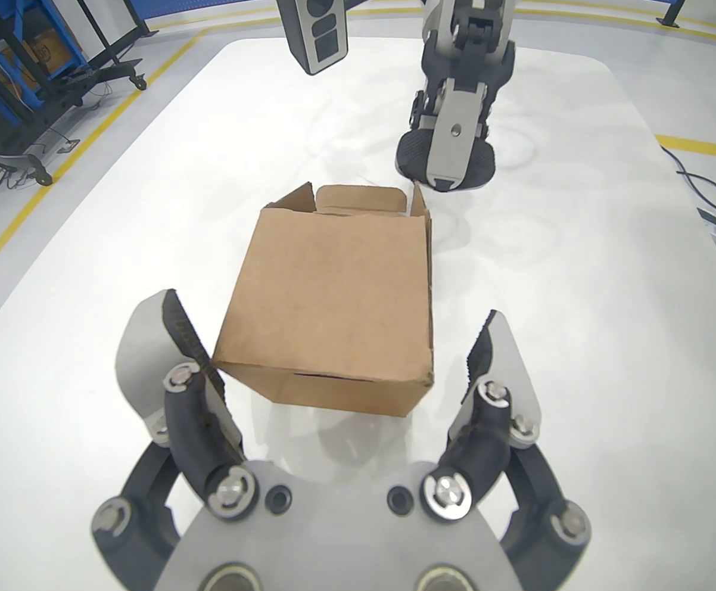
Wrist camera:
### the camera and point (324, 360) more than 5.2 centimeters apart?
yes

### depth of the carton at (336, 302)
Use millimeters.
about 112 millimeters

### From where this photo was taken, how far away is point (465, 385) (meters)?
about 0.173 meters

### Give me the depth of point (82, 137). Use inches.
about 61.5 inches

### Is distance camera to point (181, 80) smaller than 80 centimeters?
no

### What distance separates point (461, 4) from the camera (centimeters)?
about 13.9 centimeters

